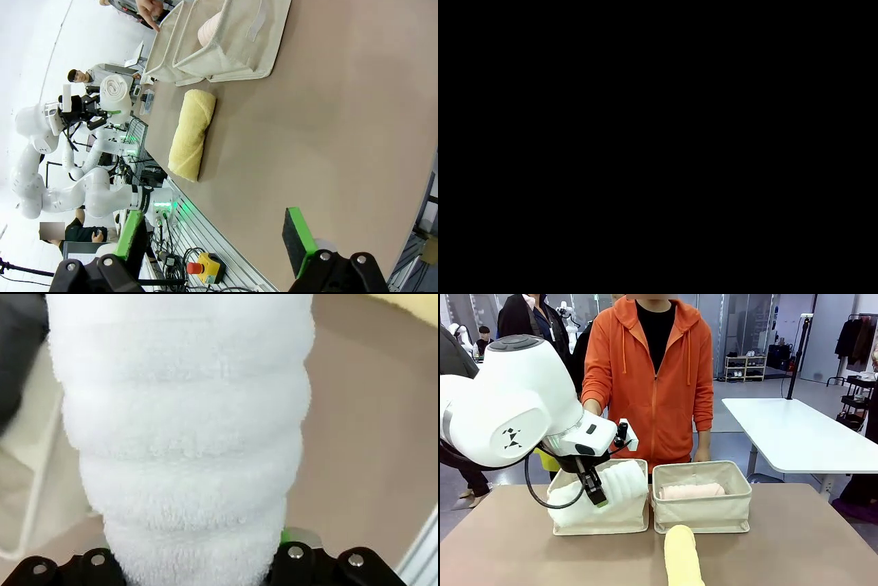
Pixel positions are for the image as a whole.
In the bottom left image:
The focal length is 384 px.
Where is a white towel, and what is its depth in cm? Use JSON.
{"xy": [184, 419], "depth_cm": 8.5}
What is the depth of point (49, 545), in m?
0.449
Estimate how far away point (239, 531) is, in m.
0.096
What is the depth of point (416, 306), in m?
0.262
